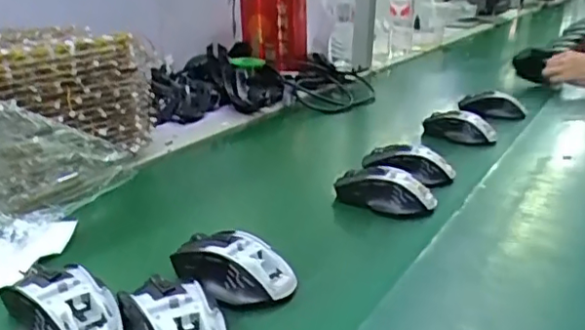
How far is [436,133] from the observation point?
95.9 cm

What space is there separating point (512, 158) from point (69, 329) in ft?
2.106

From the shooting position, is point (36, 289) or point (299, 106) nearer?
point (36, 289)

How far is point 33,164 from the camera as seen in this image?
0.658 meters

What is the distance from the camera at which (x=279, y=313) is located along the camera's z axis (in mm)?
491

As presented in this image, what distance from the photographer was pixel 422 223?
663 mm

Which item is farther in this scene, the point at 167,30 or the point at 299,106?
the point at 167,30

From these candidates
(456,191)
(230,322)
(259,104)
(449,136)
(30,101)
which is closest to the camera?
(230,322)

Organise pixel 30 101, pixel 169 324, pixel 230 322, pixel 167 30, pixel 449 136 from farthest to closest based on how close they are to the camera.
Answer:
pixel 167 30 > pixel 449 136 > pixel 30 101 > pixel 230 322 > pixel 169 324

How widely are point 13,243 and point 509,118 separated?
0.823m

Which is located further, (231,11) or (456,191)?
(231,11)

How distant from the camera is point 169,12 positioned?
4.159 feet

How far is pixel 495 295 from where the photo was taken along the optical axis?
1.640 ft

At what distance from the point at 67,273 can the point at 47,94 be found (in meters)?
0.285

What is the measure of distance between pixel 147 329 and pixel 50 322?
7.5 centimetres

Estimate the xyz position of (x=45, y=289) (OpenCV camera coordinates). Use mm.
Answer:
(-185, 93, 445)

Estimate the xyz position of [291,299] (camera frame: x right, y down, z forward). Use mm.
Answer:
(-1, 114, 504)

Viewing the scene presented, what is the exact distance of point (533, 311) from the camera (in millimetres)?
484

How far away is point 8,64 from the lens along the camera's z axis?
25.27 inches

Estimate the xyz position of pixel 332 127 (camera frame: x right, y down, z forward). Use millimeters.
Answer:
(76, -71, 1117)

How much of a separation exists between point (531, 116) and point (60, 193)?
798 millimetres

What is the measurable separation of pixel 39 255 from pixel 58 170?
0.145m

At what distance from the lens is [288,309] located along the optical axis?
19.61 inches
